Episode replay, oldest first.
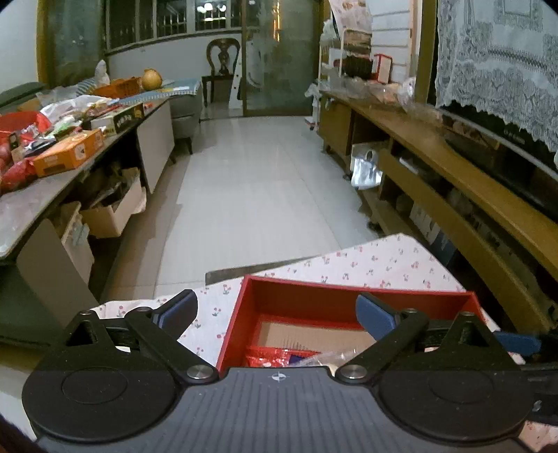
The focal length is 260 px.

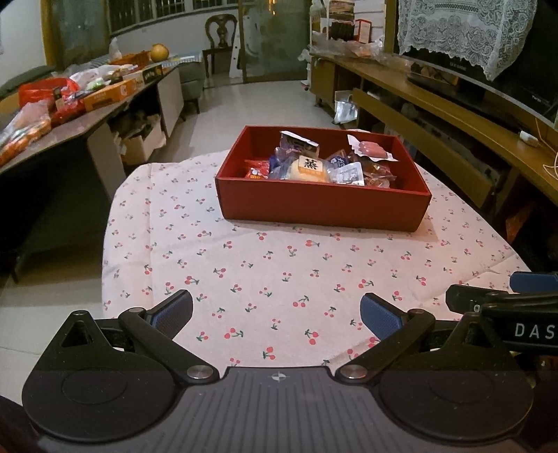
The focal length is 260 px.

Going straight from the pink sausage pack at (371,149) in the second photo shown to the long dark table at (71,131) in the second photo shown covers 619 mm.
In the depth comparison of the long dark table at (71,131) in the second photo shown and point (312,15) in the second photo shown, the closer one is the long dark table at (71,131) in the second photo shown.
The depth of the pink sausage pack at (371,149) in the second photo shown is 385 mm.
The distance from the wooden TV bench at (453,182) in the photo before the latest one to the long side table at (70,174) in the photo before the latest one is 762 mm.
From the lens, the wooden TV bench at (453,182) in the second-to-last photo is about 426 mm away.
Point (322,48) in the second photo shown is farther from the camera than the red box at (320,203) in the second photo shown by 842 mm.
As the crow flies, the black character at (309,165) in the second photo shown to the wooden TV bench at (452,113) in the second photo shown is 392 mm.
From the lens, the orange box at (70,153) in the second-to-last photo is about 386 mm away.
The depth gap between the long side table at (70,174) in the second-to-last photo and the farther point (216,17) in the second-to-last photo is 2139 mm.
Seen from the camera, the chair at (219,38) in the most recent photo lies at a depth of 2816 mm.
